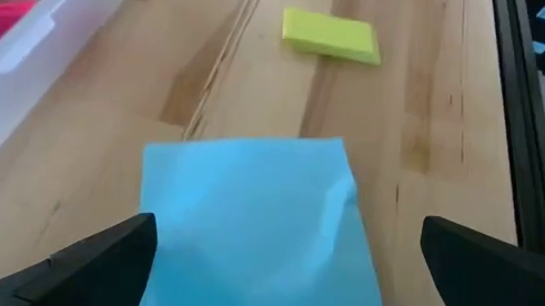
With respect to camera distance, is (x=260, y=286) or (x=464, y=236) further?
(x=260, y=286)

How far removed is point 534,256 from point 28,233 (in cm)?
14.2

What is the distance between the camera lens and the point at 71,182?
0.12m

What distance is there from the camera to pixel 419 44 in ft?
0.64

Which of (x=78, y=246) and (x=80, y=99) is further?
(x=80, y=99)

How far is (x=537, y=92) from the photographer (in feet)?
0.62

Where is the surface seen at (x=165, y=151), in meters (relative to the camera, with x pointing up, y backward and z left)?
(0.001, -0.133, 0.040)

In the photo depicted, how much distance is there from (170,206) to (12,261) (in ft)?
0.17

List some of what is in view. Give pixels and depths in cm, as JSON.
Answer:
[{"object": "yellow block", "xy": [331, 34], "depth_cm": 17.9}]

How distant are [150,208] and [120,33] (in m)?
0.09

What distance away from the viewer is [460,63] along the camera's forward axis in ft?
0.63

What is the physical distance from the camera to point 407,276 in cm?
12.7

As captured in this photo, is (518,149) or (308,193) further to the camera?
(518,149)

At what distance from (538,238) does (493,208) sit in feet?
0.07

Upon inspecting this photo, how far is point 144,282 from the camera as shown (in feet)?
0.31

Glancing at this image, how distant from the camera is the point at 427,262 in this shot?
0.10 m

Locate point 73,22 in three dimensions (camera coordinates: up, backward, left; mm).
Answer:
(49, -135, 75)

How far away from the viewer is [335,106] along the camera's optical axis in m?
0.16
